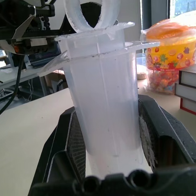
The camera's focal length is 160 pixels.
distant one of point (76, 111), point (185, 103) ... point (185, 103)
distant one of point (177, 186), point (133, 102) ... point (133, 102)
distant one of point (132, 53), point (188, 20) ... point (188, 20)
depth at point (151, 145) ... 0.067 m
line length point (132, 53) to point (151, 145) ... 0.040 m
